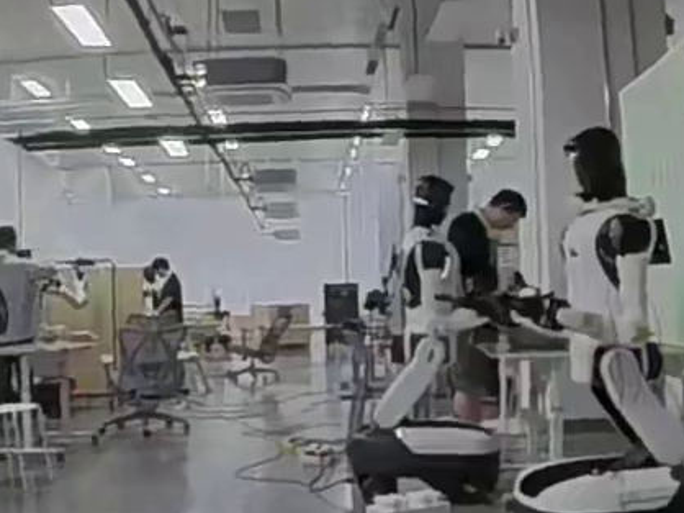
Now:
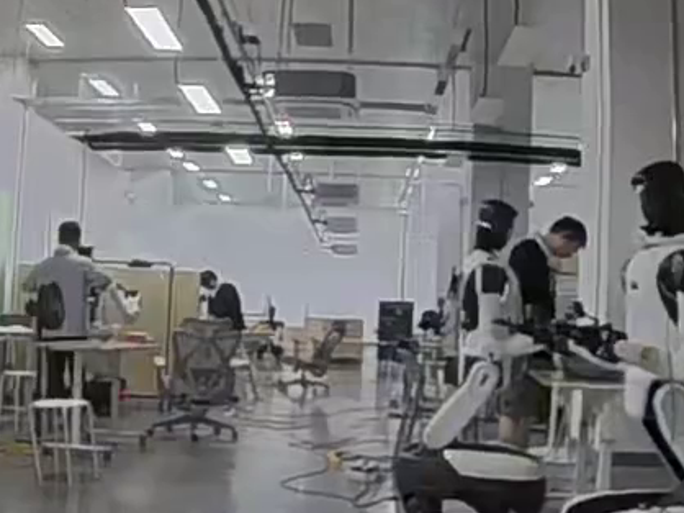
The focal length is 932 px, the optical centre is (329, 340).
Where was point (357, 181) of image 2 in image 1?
[295, 165]
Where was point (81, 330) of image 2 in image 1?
[26, 333]
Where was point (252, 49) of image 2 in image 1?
[181, 40]
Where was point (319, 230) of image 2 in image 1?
[260, 217]
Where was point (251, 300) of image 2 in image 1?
[195, 292]
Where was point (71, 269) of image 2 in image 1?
[11, 273]
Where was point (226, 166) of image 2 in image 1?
[162, 159]
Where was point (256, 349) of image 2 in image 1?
[203, 341]
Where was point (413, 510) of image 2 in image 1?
[369, 491]
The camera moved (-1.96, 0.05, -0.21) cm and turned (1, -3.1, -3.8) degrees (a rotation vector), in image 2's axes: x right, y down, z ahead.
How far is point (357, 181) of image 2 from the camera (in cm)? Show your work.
Same point in image 1: (295, 165)
Lens distortion: small
Corrected for the turn = (295, 165) rotated by (-1, 3.1, 3.8) degrees = (357, 182)
Disparity in y = 182 − 181 = 1 px, too small to triangulate
Estimated depth ≈ 752.2 cm
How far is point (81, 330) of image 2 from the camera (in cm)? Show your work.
Same point in image 1: (26, 333)
Lens distortion: too large to triangulate
Estimated depth ≈ 636.5 cm
